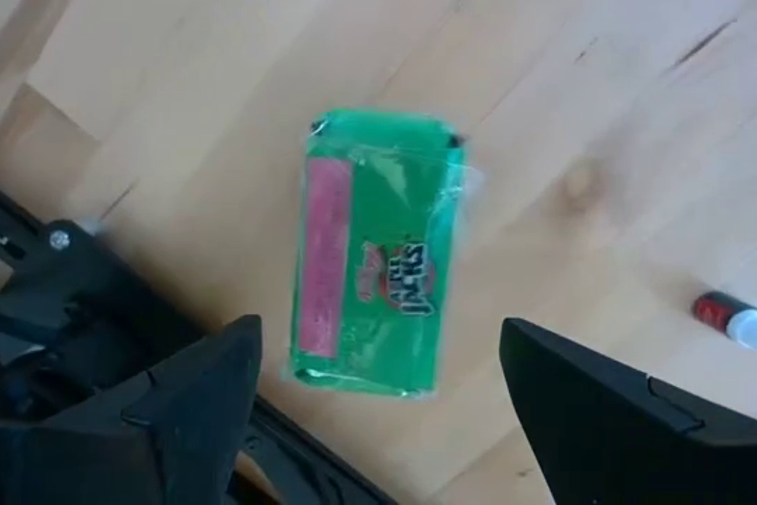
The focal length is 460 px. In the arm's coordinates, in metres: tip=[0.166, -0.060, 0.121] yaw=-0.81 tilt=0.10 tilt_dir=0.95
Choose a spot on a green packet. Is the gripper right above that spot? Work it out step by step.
Green packet: at (379, 293)
Spot straight below the gripper: (377, 320)
Offset right in the image ≈ 0.000 m
Offset up in the image ≈ 0.007 m
Image right, in the arm's axes = (cos(yaw), sin(yaw)) = (cos(-0.81), sin(-0.81)) = (0.689, -0.724)
Image up, in the arm's axes = (-sin(yaw), cos(yaw)) = (0.724, 0.689)
Move = offset right × image right + offset up × image up = 0.000 × (0.689, -0.724) + 0.007 × (0.724, 0.689) = (0.005, 0.005) m
Target = tip + move = (0.166, -0.060) + (0.005, 0.005) = (0.171, -0.055) m
Distance to move = √(0.005² + 0.005²) = 0.007 m
Lined up (within 0.02 m)? 0.007 < 0.02, so yes
